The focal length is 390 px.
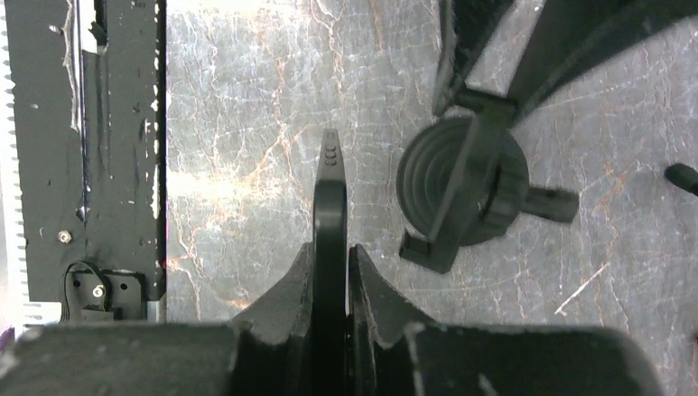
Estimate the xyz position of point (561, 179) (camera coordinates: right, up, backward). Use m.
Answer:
(0.191, 0.016, -0.355)

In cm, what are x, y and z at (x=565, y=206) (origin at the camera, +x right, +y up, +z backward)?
(10.2, -0.4, -18.4)

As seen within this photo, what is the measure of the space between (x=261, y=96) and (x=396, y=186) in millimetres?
137

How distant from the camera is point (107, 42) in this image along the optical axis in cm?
31.0

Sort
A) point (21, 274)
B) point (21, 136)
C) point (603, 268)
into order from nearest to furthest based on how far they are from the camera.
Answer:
point (21, 136) < point (21, 274) < point (603, 268)

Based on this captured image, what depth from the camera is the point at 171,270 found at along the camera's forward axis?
1.131 feet

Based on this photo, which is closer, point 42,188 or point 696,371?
point 42,188

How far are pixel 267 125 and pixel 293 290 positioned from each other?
25.3 centimetres

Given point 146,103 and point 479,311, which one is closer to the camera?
point 146,103

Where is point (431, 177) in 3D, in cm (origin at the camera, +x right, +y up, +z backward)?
(6.7, 1.6, -32.1)

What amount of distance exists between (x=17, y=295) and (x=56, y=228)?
0.075 metres

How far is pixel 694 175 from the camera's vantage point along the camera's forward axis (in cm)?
33.9

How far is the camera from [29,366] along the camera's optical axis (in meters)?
0.031

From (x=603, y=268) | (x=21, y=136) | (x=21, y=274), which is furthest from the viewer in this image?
(x=603, y=268)

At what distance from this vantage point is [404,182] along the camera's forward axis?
328 millimetres

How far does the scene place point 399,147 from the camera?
33.9 cm

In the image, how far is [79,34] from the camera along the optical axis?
30.4 centimetres

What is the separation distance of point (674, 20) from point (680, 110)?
0.333 metres

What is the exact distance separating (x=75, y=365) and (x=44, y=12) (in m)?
0.377

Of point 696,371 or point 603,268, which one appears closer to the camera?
point 603,268

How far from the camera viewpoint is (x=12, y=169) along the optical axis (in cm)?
31.7

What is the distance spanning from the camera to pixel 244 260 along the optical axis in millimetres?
348

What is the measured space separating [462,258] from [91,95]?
0.348 m
